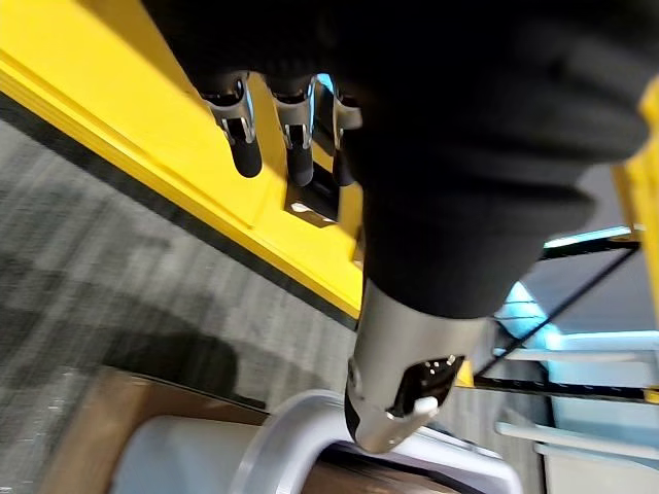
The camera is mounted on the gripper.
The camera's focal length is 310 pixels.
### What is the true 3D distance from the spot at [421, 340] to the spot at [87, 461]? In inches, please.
My estimate is 19.4 inches.

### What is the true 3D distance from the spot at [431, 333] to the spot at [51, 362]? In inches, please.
My estimate is 20.5 inches.

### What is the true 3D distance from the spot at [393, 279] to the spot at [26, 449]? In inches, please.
My estimate is 21.0 inches.

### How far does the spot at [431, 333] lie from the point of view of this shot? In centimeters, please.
The depth is 7.6 centimeters.

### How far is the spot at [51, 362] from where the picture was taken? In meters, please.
That's 0.397 meters.

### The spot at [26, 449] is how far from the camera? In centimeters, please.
I'd say 36.2 centimeters.

